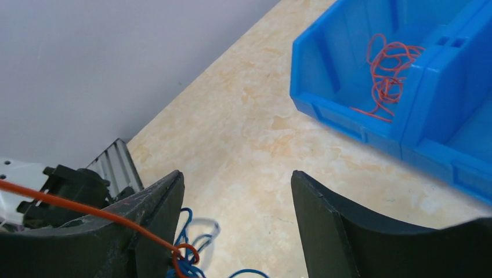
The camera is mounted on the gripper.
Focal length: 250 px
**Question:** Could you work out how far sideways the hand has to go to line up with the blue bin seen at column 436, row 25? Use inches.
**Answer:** right: 10.7 in

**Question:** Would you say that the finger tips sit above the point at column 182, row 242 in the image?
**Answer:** yes

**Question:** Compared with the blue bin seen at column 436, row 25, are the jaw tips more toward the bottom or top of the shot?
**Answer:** bottom

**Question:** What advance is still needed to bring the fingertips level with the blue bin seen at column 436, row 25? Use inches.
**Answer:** 10.5 in

